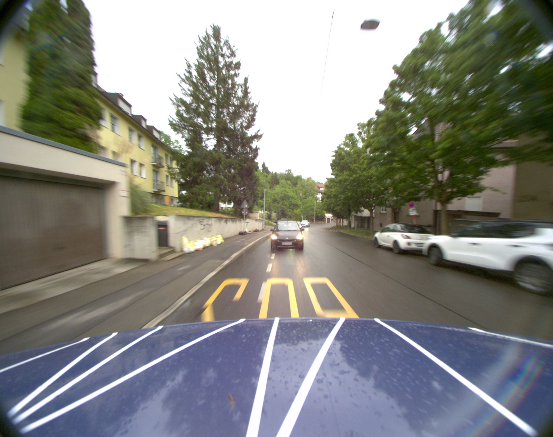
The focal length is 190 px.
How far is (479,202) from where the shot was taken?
1572 centimetres

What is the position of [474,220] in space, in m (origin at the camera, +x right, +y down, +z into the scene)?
(13.37, 0.00, 13.18)

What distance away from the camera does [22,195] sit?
3922 millimetres

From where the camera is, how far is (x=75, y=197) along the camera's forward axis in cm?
500

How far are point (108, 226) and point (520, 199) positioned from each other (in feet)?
57.4

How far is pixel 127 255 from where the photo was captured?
605cm

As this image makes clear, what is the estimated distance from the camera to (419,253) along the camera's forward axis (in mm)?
8427

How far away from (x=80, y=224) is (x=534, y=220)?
57.6 ft

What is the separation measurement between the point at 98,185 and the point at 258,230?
726 inches

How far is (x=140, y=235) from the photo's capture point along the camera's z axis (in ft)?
19.9

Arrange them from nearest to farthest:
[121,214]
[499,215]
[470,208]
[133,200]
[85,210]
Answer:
[85,210] < [121,214] < [133,200] < [499,215] < [470,208]

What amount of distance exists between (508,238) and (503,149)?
16274 millimetres

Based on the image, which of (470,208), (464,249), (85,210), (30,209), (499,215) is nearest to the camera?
(30,209)

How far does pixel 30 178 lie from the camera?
390 centimetres

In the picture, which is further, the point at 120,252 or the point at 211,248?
the point at 211,248

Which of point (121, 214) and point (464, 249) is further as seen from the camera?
point (121, 214)

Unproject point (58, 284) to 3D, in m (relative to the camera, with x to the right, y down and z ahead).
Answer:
(-4.90, 1.42, 4.33)

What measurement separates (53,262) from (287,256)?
7.19 meters

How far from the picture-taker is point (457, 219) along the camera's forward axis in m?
14.1

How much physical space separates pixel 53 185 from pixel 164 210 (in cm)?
667

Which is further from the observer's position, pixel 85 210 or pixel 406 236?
pixel 406 236

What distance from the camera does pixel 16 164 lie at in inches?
142

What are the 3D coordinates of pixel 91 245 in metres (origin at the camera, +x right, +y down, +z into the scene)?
(-5.20, 0.69, 5.44)
